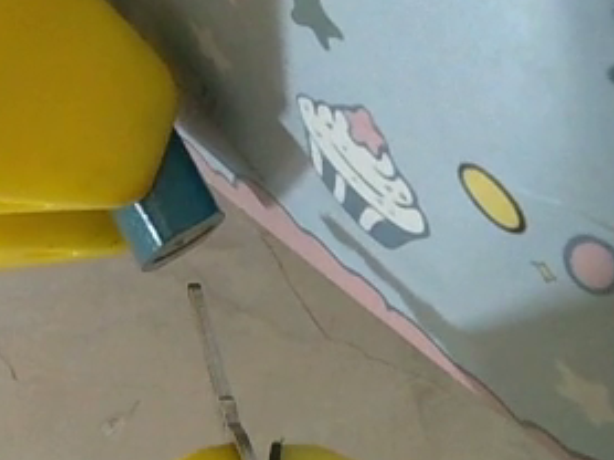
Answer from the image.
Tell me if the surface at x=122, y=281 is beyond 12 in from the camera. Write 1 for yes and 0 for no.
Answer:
0
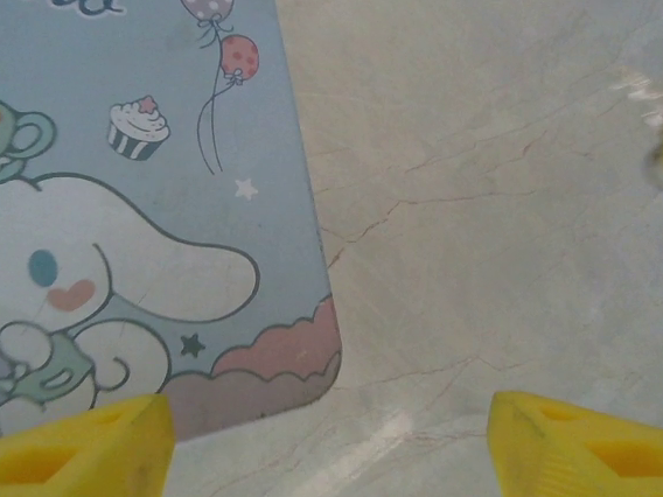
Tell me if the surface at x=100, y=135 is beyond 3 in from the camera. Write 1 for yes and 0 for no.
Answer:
1
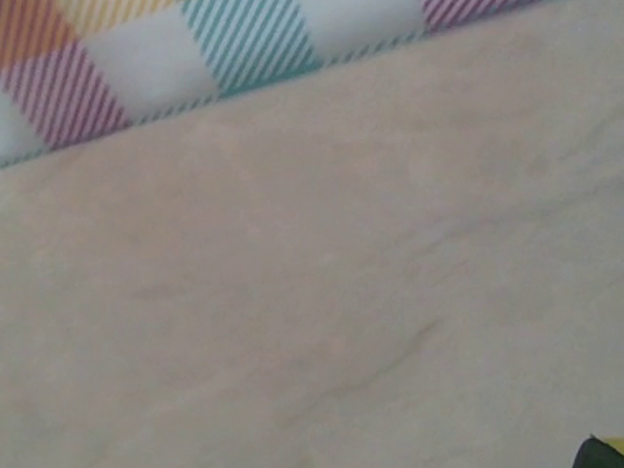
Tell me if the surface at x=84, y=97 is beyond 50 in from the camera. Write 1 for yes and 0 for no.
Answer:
0
